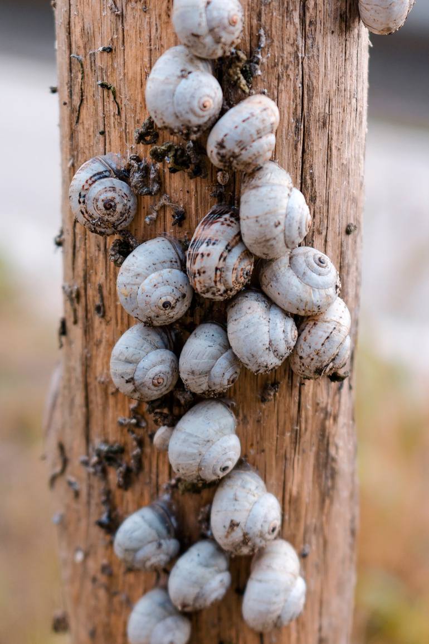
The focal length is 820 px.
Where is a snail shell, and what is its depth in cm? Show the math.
Location: (272, 212)
Opposite edges: (267, 161), (277, 256)
Size in the image = sqrt((277 - 267)^2 + (256 - 161)^2) = 96 px
Real size ≈ 1.7 cm
Depth = focal length * real size / size in the image = 820 * 1.7 / 96 = 14.5 cm
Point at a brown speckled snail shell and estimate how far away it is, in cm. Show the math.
Location: (219, 256)
Opposite edges: (217, 299), (219, 206)
Size in the image = sqrt((219 - 217)^2 + (299 - 206)^2) = 93 px
Real size ≈ 1.7 cm
Depth = focal length * real size / size in the image = 820 * 1.7 / 93 = 15.0 cm
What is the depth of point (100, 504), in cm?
19.4
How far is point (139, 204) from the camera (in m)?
0.162
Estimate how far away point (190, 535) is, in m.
0.179
